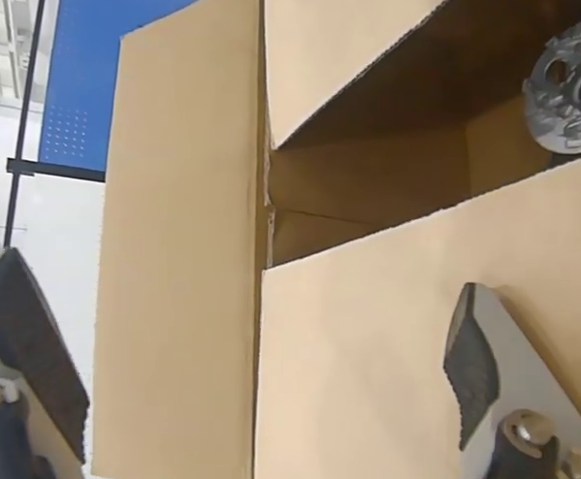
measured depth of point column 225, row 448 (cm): 23
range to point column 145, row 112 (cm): 32
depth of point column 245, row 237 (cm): 26
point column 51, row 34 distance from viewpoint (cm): 232
